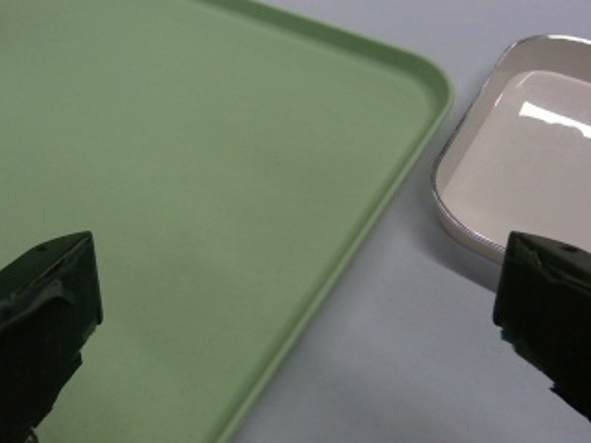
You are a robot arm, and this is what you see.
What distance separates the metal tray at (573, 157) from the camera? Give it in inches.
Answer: 8.2 inches.
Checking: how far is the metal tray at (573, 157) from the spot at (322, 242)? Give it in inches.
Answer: 5.3 inches.
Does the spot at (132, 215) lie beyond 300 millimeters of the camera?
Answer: Nope.
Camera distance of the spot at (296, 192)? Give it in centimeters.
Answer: 19.2 centimeters.
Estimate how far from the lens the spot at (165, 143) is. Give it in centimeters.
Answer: 21.0 centimeters.
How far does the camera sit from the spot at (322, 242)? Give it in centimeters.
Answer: 17.7 centimeters.
